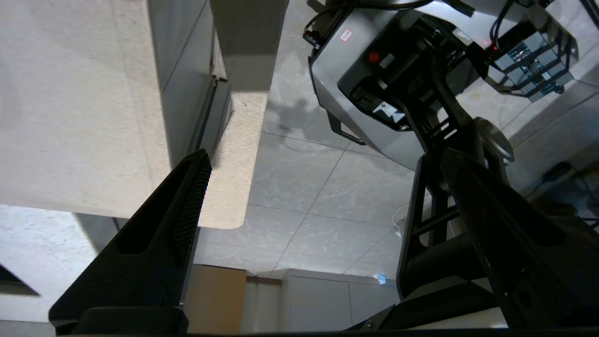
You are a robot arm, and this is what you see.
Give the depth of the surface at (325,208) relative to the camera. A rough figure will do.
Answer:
Its depth is about 172 cm.
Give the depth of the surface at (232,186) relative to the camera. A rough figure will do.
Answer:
Its depth is about 20 cm.
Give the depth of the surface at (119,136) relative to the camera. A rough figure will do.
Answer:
Its depth is about 16 cm.
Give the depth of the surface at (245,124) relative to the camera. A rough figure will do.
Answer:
Its depth is about 16 cm.
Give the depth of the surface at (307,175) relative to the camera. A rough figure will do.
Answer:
Its depth is about 150 cm.
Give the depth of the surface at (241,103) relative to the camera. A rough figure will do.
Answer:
Its depth is about 14 cm.
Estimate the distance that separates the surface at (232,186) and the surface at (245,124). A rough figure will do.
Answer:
Approximately 6 cm.
